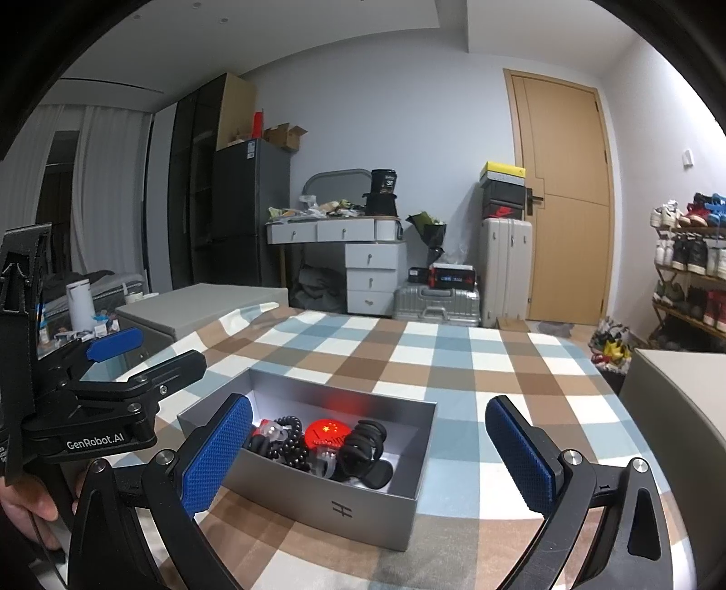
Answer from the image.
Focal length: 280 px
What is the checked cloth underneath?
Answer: The checked cloth is under an open grey box with small items in it.
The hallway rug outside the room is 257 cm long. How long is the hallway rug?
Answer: The hallway rug is 257 cm long.
Estimate the camera's range to the point at column 213, row 234. (Unit: m) Roughly is fine.
Answer: 2.0 meters
Depth estimate for the point at column 532, row 115, please. (Unit: m) Roughly is fine.
Answer: 1.5 meters
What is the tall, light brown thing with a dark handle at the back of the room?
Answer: A door.
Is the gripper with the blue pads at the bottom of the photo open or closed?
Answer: It is open.
depth of the point at column 446, row 365
(Unit: m) Roughly is fine.
Answer: 0.4 meters
